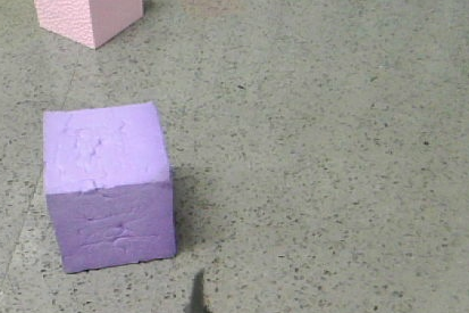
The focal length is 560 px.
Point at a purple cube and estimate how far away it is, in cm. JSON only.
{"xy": [109, 188], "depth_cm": 25.3}
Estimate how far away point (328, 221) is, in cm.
31.1
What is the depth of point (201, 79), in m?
0.407
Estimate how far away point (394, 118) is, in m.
0.370
